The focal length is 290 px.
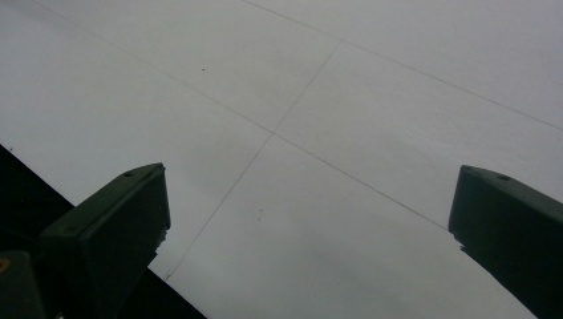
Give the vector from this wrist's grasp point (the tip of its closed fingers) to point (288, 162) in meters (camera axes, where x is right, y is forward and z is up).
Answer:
(-0.004, 0.072, 0.004)

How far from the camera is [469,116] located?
185mm

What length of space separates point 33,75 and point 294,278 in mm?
257

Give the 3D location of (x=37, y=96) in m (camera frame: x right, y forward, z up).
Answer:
(-0.189, 0.223, 0.049)

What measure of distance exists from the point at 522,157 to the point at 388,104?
0.084 m

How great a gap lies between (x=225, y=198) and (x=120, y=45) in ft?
0.536

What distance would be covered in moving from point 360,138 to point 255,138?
0.224ft

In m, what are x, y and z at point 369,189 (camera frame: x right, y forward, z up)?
(0.053, 0.173, -0.018)

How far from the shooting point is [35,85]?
0.747ft

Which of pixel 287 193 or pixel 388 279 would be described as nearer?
pixel 388 279

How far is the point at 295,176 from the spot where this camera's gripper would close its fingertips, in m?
0.068

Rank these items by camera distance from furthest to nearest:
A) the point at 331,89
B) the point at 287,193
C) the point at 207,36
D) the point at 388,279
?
the point at 207,36, the point at 331,89, the point at 287,193, the point at 388,279

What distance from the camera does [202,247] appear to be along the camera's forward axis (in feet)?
0.554

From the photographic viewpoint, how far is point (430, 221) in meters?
0.163

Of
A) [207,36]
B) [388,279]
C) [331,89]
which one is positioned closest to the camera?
[388,279]

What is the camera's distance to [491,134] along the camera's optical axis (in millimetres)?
179

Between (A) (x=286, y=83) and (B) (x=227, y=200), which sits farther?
(A) (x=286, y=83)

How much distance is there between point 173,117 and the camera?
0.672 feet

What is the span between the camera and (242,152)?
0.190m

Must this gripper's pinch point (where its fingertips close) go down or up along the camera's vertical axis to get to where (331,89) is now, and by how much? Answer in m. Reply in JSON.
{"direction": "up", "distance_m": 0.055}

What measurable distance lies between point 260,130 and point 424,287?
13.2 cm

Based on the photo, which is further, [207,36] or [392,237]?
[207,36]

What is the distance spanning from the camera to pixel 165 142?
0.649 ft

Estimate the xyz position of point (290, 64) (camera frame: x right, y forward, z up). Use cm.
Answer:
(0.7, 21.4, 7.0)

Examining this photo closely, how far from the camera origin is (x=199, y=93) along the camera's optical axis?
0.211 m

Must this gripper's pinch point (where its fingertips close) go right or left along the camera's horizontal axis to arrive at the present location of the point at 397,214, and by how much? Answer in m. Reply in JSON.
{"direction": "right", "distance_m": 0.059}

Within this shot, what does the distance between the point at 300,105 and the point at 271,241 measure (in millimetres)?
92
